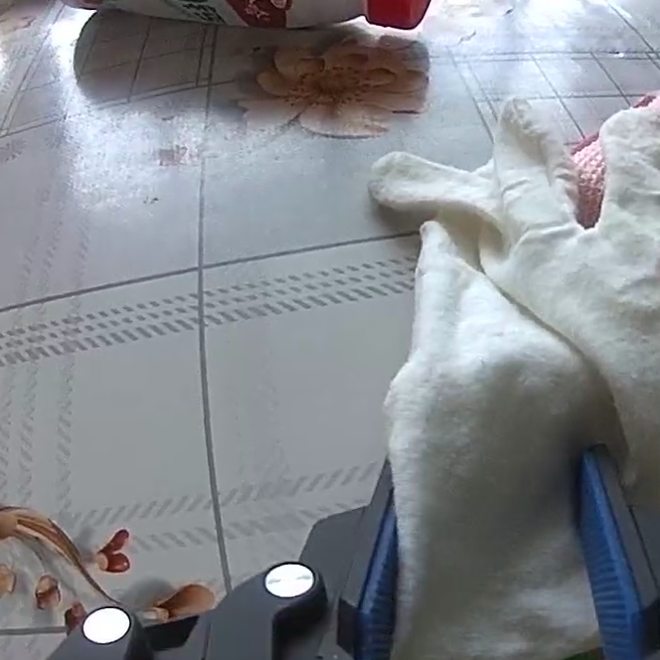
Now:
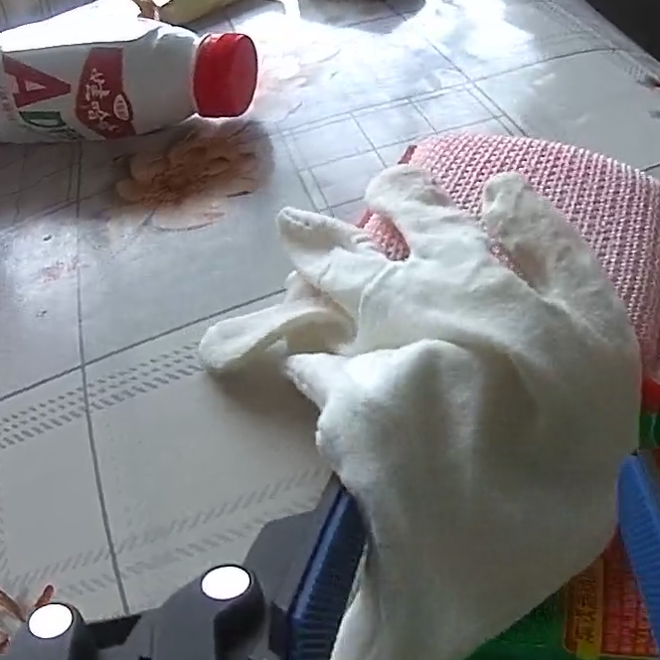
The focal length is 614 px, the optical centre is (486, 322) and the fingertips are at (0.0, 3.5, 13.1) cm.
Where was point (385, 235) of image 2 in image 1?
[590, 187]
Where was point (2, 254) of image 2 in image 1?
[109, 127]
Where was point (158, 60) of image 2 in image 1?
out of view
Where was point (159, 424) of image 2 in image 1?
[294, 355]
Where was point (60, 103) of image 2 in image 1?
out of view
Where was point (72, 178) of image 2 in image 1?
[203, 60]
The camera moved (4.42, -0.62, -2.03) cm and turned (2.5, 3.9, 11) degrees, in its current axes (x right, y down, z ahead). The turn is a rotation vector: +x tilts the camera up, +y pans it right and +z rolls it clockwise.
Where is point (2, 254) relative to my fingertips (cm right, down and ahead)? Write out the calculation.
In image 1: (109, 127)
Lens distortion: too large to triangulate
Depth by eye ≈ 20.3 cm
Right of the camera ≈ -20.9 cm
Down from the camera ≈ -2.9 cm
Offset = (right, down, depth) - fingertips = (-20.9, -2.9, 20.3) - (0.0, 3.5, 13.1) = (-20.9, -6.4, 7.2) cm
Would closing now pinch that exact spot? no
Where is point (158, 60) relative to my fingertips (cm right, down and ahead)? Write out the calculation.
In image 1: out of view, so can't triangulate
Depth by eye ≈ 22.1 cm
Right of the camera ≈ -14.2 cm
Down from the camera ≈ -11.4 cm
Offset = (right, down, depth) - fingertips = (-14.2, -11.4, 22.1) - (0.0, 3.5, 13.1) = (-14.2, -14.9, 9.0) cm
Would closing now pinch that exact spot? no
